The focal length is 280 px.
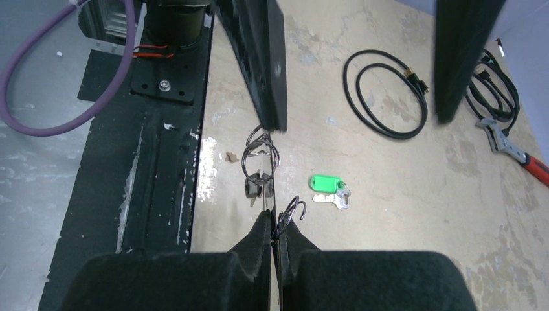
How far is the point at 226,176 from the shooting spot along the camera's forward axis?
0.325 meters

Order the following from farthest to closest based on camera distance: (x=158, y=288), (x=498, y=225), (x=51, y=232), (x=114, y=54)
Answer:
(x=498, y=225) → (x=114, y=54) → (x=51, y=232) → (x=158, y=288)

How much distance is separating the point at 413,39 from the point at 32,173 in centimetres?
64.7

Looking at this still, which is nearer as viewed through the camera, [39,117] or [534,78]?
[39,117]

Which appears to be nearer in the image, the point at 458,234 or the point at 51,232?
the point at 51,232

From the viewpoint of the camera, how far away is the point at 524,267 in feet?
1.476

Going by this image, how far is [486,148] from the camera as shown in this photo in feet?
1.739

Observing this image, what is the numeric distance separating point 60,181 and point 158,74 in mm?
152

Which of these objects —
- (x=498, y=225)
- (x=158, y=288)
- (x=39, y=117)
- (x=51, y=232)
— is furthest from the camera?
(x=498, y=225)

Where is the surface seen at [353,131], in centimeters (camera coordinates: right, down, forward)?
(11.1, -4.1, 42.1)

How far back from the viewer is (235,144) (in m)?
0.344

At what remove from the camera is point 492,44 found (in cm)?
71.9

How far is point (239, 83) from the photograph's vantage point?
379mm

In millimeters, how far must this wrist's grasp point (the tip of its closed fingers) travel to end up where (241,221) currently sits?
175

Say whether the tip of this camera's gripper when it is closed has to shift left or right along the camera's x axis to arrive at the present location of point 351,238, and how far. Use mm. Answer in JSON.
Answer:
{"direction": "right", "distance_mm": 92}

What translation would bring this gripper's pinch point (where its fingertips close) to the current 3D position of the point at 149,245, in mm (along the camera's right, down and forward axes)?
(-123, 56, 120)

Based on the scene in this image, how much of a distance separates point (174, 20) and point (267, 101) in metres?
0.266

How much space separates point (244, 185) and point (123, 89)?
172mm

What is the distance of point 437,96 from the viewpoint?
0.096 m

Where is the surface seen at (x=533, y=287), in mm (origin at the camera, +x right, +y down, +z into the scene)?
(402, 203, 442)

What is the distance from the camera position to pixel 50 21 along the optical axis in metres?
0.304

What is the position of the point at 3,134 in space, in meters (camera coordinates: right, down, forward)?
(-0.253, -0.023, 0.255)

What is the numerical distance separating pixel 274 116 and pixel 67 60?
0.306 metres

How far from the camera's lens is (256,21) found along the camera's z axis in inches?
3.68

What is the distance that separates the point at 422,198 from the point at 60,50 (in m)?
0.501

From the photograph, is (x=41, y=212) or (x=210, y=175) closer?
(x=41, y=212)

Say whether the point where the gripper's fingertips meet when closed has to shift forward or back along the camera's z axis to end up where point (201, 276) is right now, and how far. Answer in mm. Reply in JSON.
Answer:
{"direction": "back", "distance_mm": 116}
